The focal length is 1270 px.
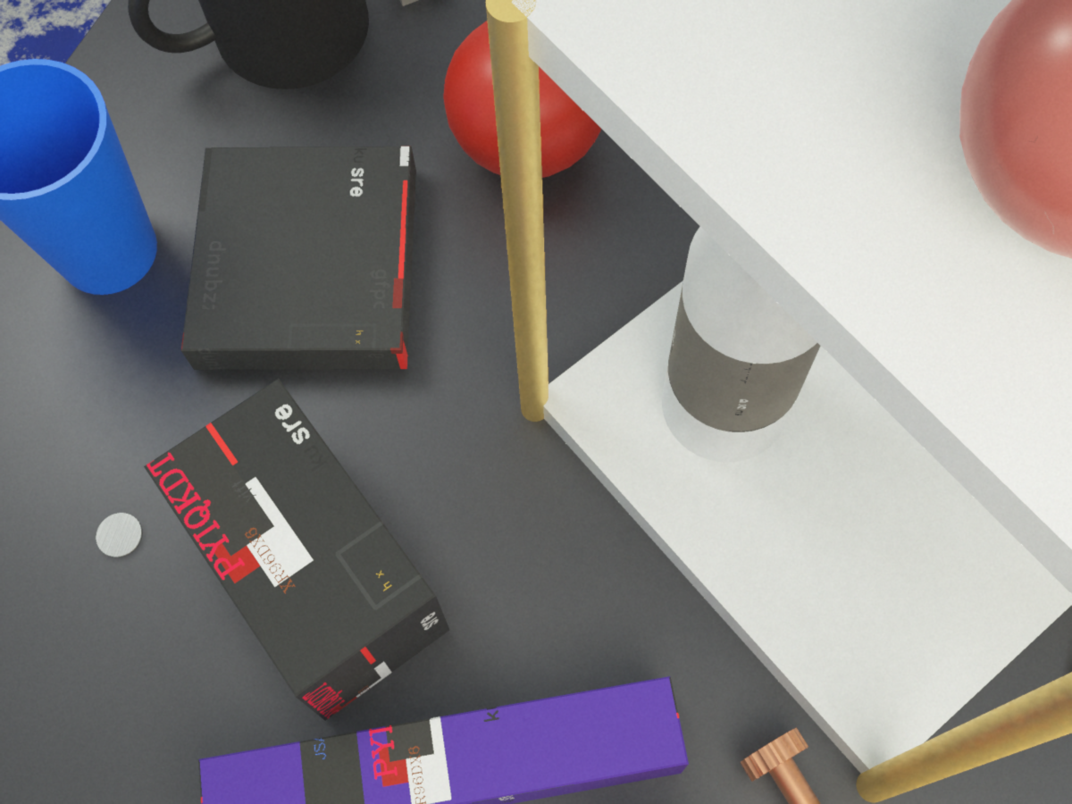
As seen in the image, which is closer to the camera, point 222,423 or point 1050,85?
point 1050,85

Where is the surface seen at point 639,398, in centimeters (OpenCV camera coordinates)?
(4.9, -0.2, 60.7)

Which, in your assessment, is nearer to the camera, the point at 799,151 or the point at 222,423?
the point at 799,151

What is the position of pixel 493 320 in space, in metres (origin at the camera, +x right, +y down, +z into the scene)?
(-0.021, -0.041, 0.643)

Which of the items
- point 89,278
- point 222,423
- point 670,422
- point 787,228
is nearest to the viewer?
point 787,228

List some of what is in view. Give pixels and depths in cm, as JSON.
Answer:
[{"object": "cup", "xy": [86, 204], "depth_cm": 57.1}]

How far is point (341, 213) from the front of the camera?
64.0cm

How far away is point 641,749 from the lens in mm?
524

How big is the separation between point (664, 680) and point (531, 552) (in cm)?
9.6

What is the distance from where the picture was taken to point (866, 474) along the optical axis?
1.938 ft

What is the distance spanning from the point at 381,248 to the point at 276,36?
12.9 cm

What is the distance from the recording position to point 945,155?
32.5 cm

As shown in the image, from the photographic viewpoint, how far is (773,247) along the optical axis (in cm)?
31.6

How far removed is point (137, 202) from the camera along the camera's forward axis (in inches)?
24.33

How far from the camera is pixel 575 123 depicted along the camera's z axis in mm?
620

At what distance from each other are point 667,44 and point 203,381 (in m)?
0.366

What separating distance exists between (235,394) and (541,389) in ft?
0.519

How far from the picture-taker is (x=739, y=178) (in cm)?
32.4
